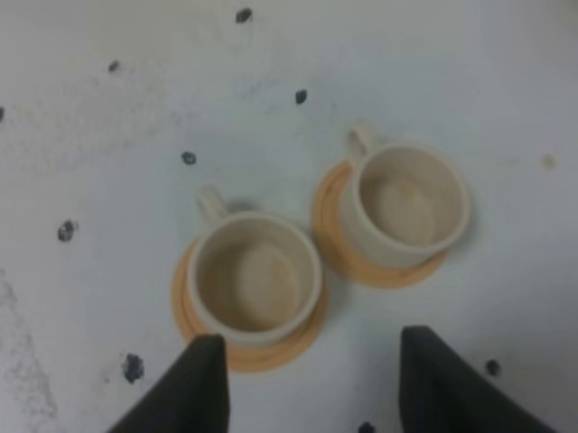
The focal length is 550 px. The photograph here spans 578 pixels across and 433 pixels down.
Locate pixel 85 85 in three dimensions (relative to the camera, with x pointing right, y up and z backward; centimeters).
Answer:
(-10.6, 6.9, -28.7)

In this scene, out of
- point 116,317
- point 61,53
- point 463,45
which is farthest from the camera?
point 463,45

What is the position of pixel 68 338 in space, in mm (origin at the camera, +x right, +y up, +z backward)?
(-99, -54, -246)

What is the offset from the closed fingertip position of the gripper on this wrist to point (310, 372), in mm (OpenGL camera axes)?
(7, -42, -136)

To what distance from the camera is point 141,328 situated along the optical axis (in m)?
0.25

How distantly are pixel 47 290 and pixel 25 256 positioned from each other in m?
0.02

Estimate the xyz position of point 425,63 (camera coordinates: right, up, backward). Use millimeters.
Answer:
(79, 91, -325)

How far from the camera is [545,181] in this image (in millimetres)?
310

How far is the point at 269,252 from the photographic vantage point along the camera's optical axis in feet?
0.87

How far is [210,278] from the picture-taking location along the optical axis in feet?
0.82

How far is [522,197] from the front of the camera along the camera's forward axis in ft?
1.00

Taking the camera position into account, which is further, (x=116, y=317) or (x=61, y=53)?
(x=61, y=53)

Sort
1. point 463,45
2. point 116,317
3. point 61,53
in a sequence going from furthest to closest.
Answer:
1. point 463,45
2. point 61,53
3. point 116,317

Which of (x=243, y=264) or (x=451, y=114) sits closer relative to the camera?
(x=243, y=264)

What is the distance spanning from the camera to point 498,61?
33.4cm

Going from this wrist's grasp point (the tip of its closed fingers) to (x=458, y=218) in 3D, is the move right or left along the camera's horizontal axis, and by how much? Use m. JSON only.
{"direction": "right", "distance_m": 0.074}

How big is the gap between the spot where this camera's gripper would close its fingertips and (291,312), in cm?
13.5

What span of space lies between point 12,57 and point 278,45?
140mm

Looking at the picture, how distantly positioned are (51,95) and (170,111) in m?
0.06

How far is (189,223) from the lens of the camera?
0.27 m

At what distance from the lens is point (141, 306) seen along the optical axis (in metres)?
0.26

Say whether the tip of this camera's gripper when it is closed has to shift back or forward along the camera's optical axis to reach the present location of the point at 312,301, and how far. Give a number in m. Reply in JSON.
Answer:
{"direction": "forward", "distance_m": 0.102}

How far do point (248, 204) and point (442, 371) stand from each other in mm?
191

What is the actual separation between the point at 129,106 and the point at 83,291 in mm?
98

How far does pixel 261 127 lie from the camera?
0.29 m

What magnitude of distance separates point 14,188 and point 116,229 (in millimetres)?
51

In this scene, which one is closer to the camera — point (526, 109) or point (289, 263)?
point (289, 263)
